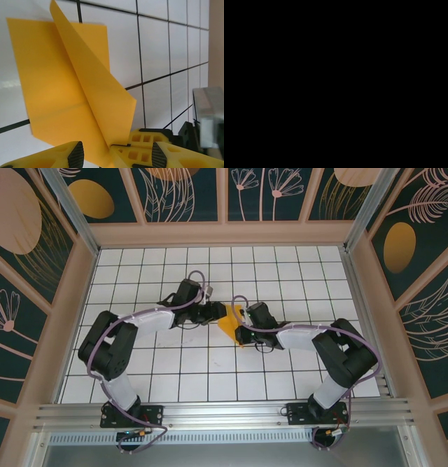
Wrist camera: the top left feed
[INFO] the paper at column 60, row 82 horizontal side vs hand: Left.
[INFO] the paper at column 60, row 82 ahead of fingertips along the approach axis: 65 mm.
